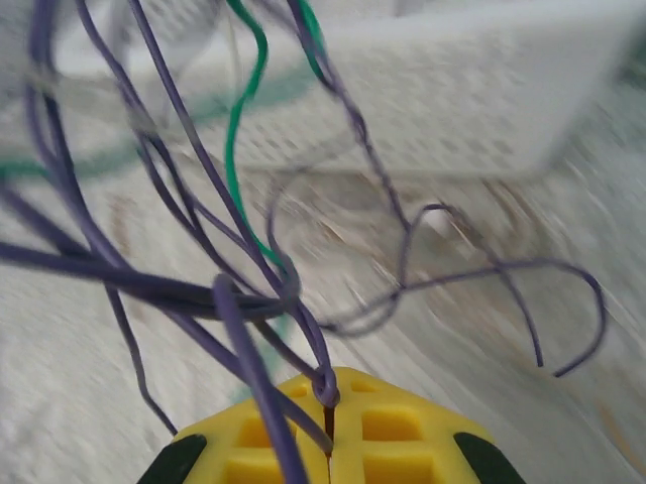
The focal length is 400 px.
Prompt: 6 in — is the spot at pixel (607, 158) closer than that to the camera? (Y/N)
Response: N

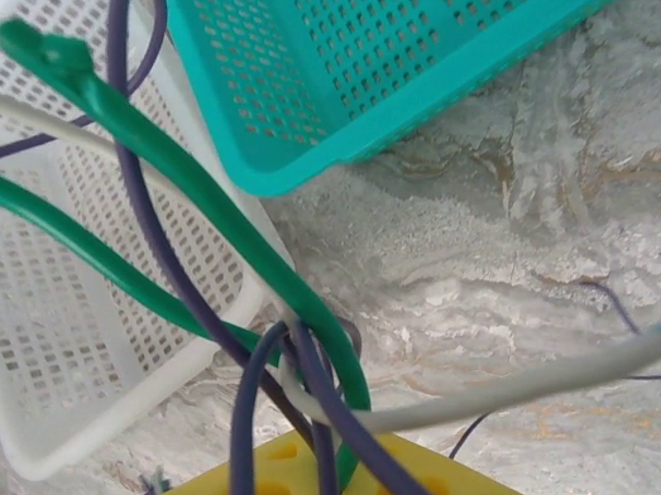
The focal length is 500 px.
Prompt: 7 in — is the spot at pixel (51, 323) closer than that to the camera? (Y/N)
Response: N

